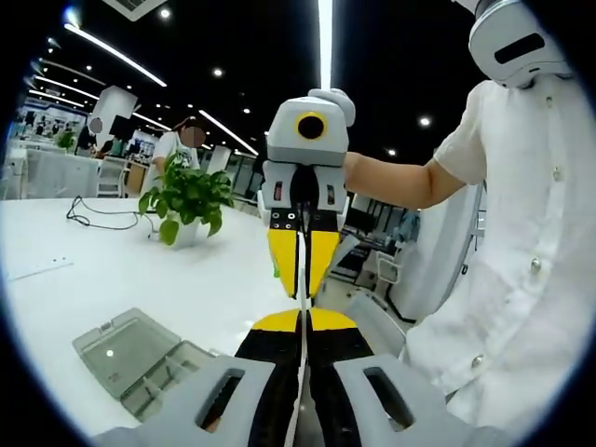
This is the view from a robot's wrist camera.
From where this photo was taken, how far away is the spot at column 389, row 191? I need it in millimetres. 311 mm.
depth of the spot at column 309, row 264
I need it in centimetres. 12.7 cm.
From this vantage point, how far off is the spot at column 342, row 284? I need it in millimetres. 2839 mm.
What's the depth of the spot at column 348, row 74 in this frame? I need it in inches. 85.8 in.
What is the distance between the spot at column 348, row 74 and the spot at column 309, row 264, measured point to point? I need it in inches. 119.8 in.
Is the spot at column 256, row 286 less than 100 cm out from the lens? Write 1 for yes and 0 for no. 1
